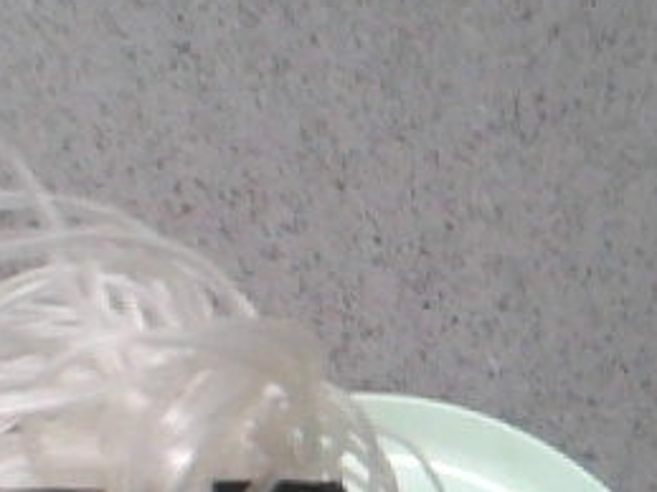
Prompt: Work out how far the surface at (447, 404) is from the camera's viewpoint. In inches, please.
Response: ~15.0 in.

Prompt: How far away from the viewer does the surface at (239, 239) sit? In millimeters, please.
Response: ~446 mm.

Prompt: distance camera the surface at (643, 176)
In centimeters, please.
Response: ~44.4 cm.

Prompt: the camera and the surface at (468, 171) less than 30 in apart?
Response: Yes.

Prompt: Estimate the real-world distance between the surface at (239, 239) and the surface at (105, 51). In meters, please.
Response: ~0.112 m.

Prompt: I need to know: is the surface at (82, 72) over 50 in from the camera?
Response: No.

